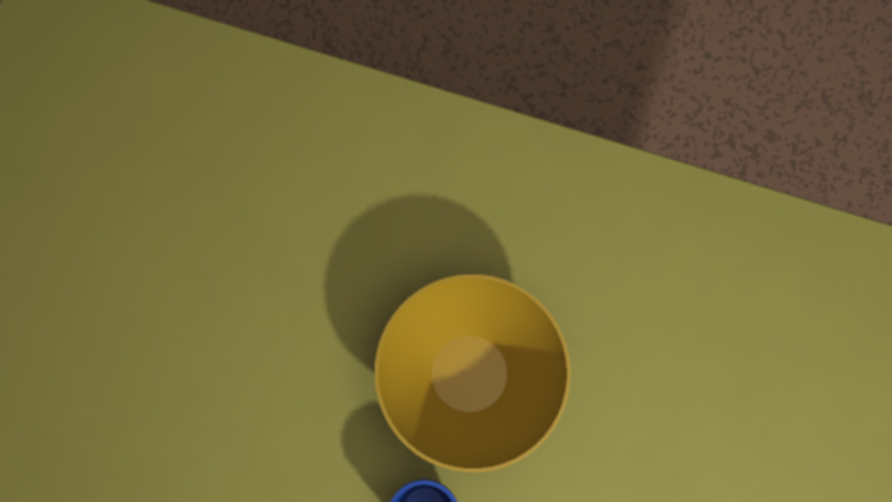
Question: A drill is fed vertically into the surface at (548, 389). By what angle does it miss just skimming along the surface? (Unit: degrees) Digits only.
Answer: 30

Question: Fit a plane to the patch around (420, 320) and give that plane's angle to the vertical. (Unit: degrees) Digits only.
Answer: 31

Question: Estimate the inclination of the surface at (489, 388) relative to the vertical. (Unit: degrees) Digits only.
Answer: 90

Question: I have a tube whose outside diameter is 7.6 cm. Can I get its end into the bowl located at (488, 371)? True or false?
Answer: True

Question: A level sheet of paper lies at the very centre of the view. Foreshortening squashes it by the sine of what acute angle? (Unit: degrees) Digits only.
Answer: 80

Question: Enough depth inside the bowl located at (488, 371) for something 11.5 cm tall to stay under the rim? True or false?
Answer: False

